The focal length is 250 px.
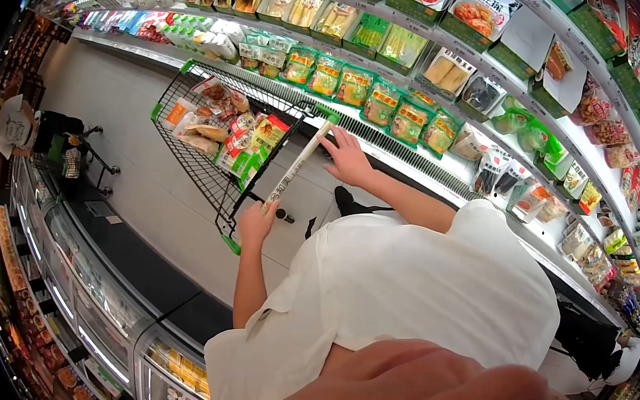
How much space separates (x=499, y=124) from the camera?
699mm

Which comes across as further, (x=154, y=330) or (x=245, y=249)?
(x=154, y=330)

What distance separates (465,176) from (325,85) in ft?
2.82

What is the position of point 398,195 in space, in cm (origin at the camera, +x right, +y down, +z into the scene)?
(19.5, -1.2, 59.5)

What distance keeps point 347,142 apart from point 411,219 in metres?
0.27

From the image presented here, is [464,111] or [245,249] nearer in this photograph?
[245,249]

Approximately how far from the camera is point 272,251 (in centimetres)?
173.1

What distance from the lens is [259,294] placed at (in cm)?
54.5

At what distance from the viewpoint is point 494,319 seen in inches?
6.71

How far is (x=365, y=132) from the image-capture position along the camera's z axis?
45.75 inches

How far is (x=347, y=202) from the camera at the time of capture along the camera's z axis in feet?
5.35

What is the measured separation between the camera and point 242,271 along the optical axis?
58.9cm

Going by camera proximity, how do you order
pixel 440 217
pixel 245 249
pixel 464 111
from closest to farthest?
1. pixel 440 217
2. pixel 245 249
3. pixel 464 111

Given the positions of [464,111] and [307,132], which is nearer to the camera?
[464,111]

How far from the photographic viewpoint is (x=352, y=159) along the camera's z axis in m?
0.66

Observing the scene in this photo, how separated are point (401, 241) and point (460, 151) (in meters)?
0.99

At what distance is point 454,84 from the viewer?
0.69m

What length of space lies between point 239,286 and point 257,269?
7.0cm

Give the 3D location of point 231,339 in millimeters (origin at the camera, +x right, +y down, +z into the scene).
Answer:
(-149, 225, 336)

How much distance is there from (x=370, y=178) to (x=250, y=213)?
37.0 cm

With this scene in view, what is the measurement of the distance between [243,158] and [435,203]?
0.98 metres

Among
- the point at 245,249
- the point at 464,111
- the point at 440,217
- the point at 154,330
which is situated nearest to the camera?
the point at 440,217

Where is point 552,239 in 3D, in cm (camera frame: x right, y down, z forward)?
(157.8, 27.3, 109.9)
